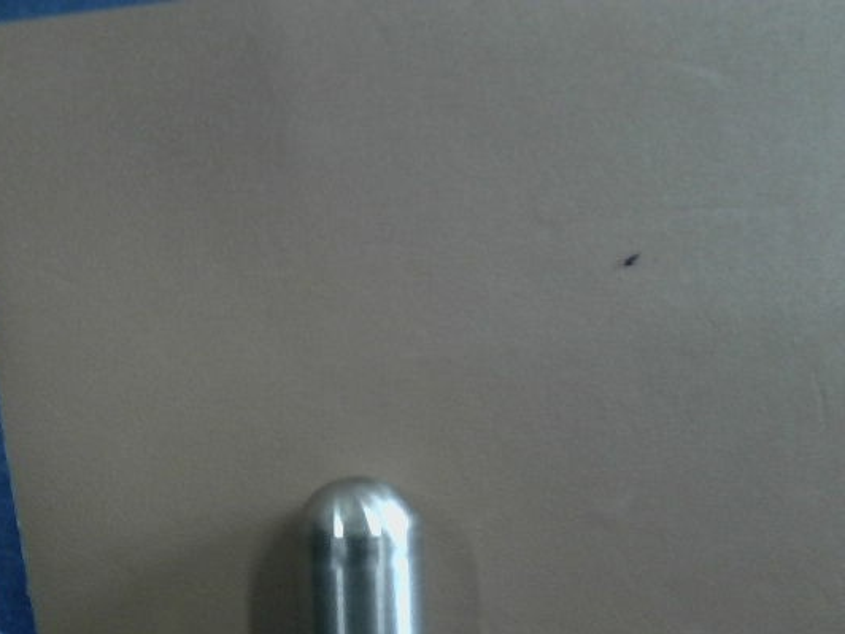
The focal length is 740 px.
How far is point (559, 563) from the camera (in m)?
0.154
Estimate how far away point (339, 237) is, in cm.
14.9
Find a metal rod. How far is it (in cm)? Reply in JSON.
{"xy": [362, 528], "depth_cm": 13.9}
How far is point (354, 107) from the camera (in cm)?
14.7
